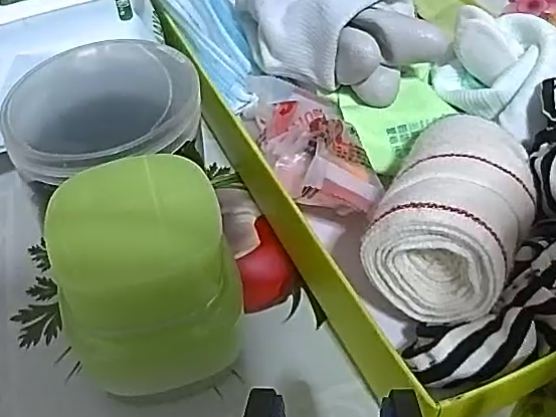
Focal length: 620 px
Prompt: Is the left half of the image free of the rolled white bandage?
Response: yes

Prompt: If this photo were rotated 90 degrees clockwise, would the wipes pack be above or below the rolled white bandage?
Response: above

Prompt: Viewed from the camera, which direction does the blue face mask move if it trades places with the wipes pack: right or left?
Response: left

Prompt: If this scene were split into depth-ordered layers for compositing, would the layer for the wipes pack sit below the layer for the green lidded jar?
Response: yes

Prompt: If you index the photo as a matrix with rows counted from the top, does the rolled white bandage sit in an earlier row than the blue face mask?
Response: no

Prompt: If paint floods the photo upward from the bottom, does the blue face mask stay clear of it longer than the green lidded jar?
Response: yes

